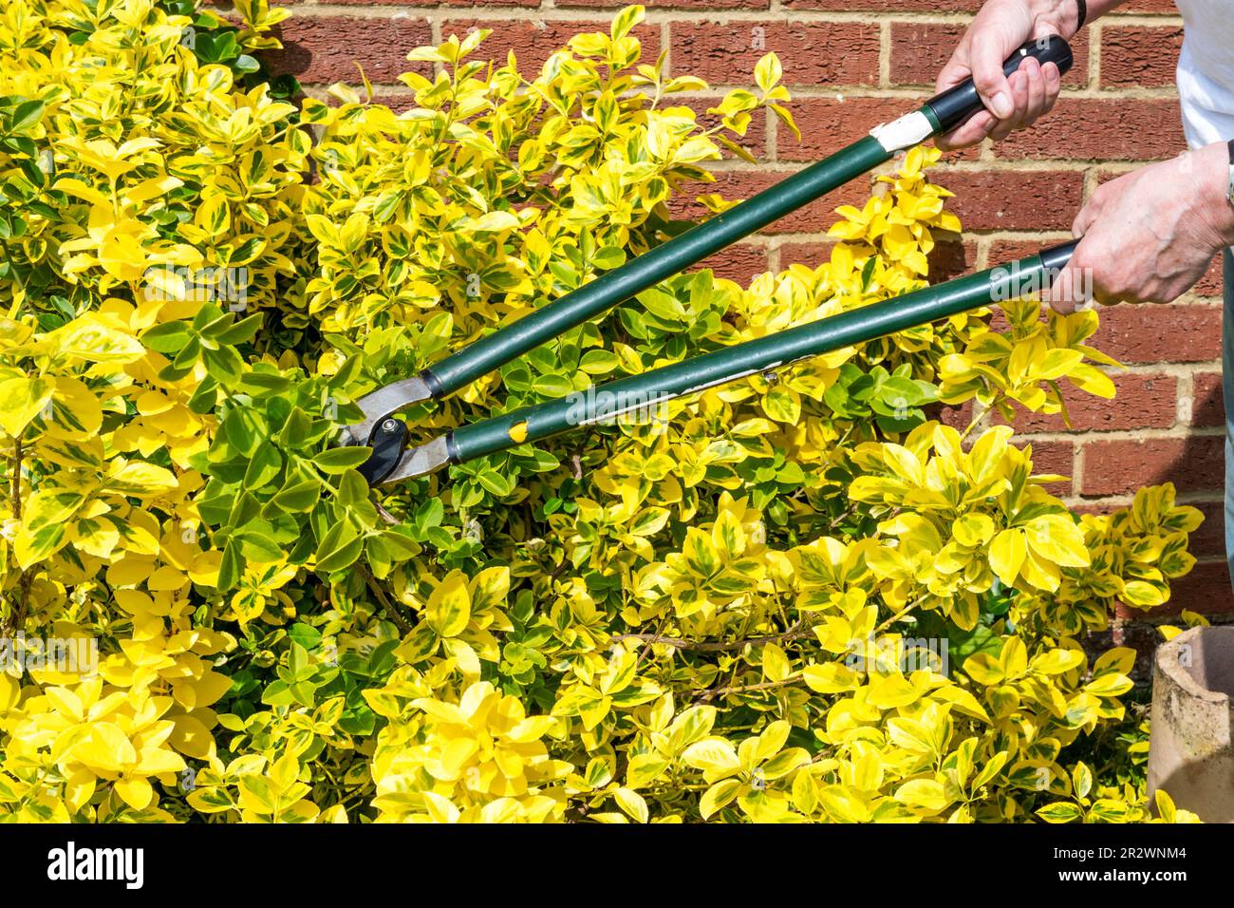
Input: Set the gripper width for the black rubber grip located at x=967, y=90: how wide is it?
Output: 0.04 m or so.
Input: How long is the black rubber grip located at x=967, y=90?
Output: 0.12 m.
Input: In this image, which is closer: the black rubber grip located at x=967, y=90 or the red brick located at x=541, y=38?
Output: Should be the black rubber grip.
